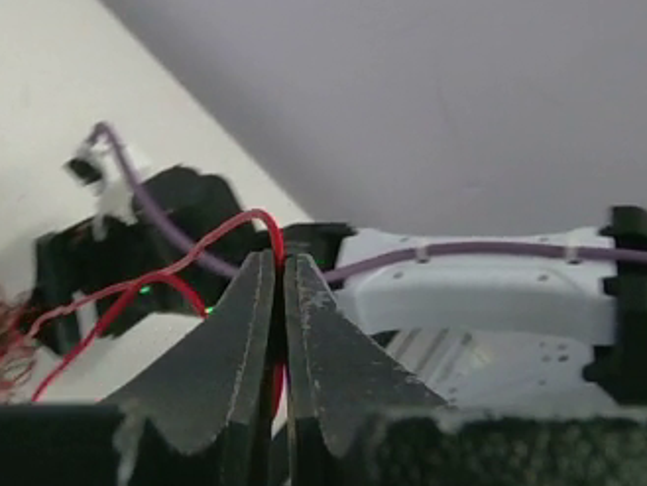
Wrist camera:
depth from camera for point (606, 18)
Answer in inches. Leave out the unit. 29.0
depth from camera for point (274, 205)
Answer in inches. Leave out the unit. 37.3
depth from camera for point (309, 305)
Answer in inches. Leave out the unit. 4.4
depth from camera for point (107, 217)
Answer in inches. Leave out the unit. 22.9
depth from camera for point (588, 294)
Answer in inches. Leave out the unit. 18.8
depth from camera for point (229, 298)
Answer in inches. Leave out the unit. 4.6
